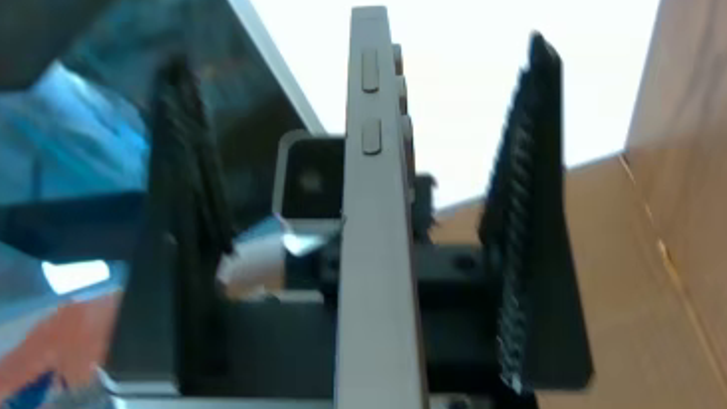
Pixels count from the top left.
> distance from camera to point (680, 326)?
The camera sees point (680, 326) at a depth of 76.6 cm.
> How far from the camera would you say point (565, 54) is?
The estimated depth of point (565, 54) from the camera is 65.9 cm.
> How far away from the viewer does point (698, 374) sit?
Looking through the camera, point (698, 374) is about 74.0 cm away.
> How far away does point (98, 62) sit from the point where this was shot?
From where the picture was taken, point (98, 62) is about 59.5 cm away.
> What is the depth value of point (181, 296)?
In camera coordinates, point (181, 296) has a depth of 15.0 cm.
> Work out how far point (64, 203) is from the camera's viewpoint.
The picture puts point (64, 203) at a depth of 79.4 cm.
> What depth does the camera see point (549, 134) at?
The range from the camera to point (549, 134) is 13.0 cm.
> How far would I have to move to get from point (565, 54) to point (181, 296) in a straight line?
The straight-line distance between point (565, 54) and point (181, 296) is 59.1 cm.
